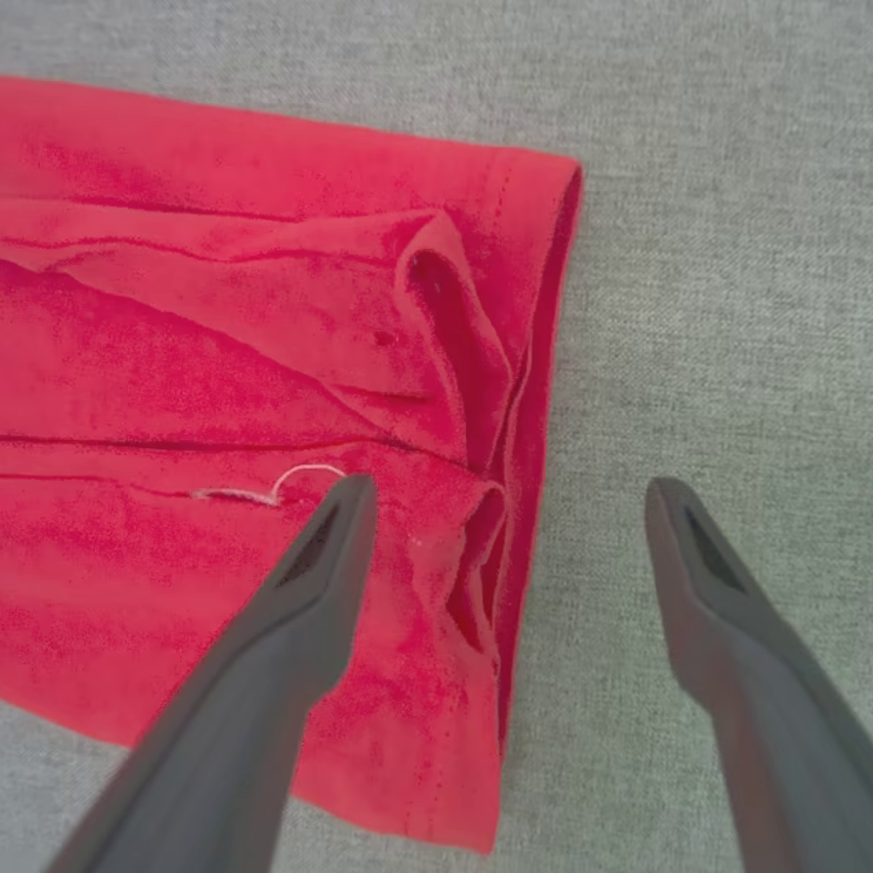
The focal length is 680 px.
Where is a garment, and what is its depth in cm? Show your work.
Location: (36, 337)
Endpoints: (21, 707), (111, 90)
Apparent span = √((111 − 21)² + (707 − 90)²) = 624 px
Real span ≈ 13.8 cm
Distance from the camera = focal length × real span / apparent span = 680 × 13.8 / 624 = 15.0 cm
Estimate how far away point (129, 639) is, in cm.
14.5
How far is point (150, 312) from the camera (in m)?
0.145
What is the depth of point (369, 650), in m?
0.140
